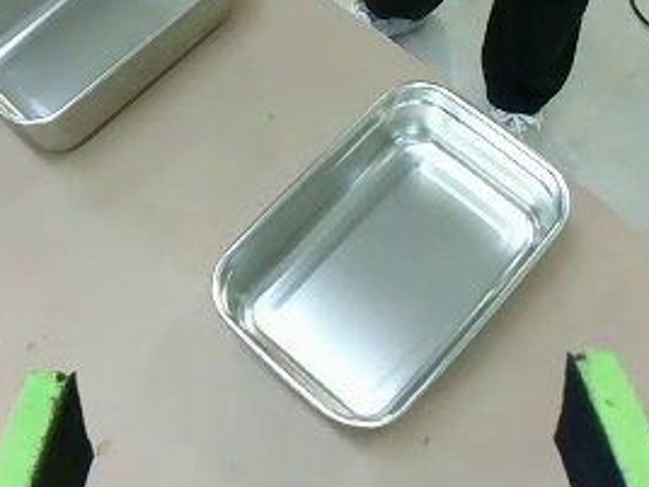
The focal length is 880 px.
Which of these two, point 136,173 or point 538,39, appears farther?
point 538,39

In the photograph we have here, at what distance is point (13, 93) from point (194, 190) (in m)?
0.154

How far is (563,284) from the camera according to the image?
512 millimetres

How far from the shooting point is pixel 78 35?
1.926 ft

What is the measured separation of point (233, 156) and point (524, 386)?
8.98 inches

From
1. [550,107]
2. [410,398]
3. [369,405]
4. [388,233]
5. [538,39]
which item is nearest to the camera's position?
[410,398]

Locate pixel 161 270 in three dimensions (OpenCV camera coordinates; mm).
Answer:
(-98, 17, 523)

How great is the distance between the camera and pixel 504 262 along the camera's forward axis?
520 millimetres

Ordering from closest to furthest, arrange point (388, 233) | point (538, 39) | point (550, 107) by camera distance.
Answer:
1. point (388, 233)
2. point (538, 39)
3. point (550, 107)

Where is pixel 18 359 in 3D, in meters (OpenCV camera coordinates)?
(-0.183, 0.073, 0.502)

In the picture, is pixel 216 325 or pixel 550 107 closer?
pixel 216 325

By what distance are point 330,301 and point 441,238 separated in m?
0.078

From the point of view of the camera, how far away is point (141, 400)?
0.494 meters

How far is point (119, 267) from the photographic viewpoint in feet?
1.721

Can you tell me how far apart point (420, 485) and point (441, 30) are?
1310mm

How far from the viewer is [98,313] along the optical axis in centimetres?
51.4

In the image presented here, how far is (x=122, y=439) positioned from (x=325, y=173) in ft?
0.630

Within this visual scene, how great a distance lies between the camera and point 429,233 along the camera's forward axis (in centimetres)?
52.7

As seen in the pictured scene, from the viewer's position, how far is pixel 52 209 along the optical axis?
1.768 ft

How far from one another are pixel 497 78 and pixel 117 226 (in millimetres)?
1052

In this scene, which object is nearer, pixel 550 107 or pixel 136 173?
pixel 136 173

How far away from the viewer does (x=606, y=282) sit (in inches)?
20.14

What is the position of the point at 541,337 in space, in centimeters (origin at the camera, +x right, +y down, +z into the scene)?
(12.7, 5.7, 50.1)
